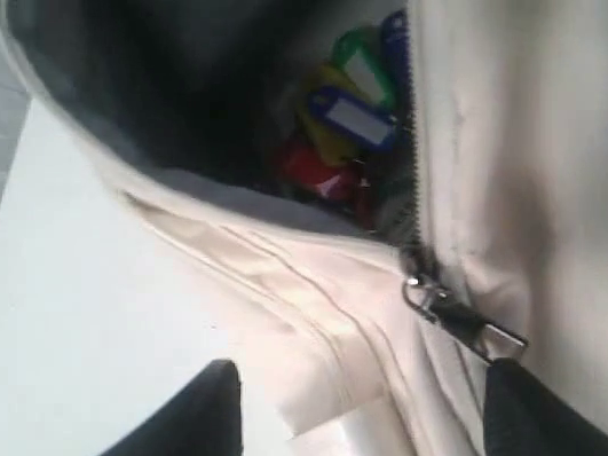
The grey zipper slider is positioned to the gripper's right.
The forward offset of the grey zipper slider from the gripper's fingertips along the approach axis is 3.3cm.
